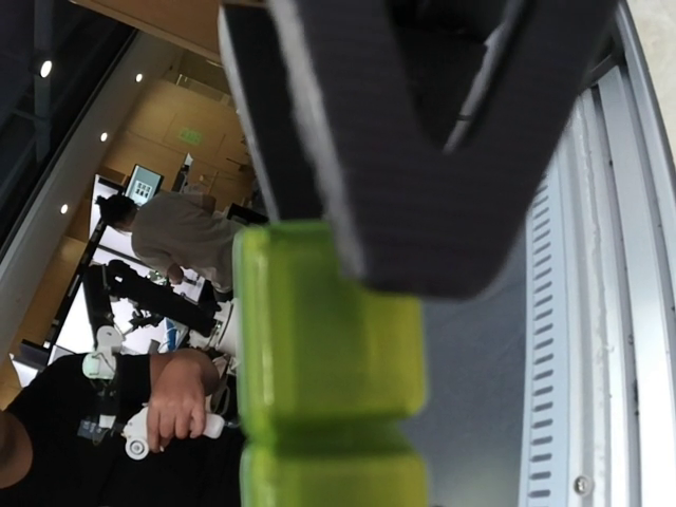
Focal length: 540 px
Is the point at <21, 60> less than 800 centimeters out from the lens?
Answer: yes
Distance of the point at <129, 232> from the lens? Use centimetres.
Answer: ~267.4 centimeters
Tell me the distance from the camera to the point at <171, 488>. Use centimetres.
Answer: ~91.3 centimeters
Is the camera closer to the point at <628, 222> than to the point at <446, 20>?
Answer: no
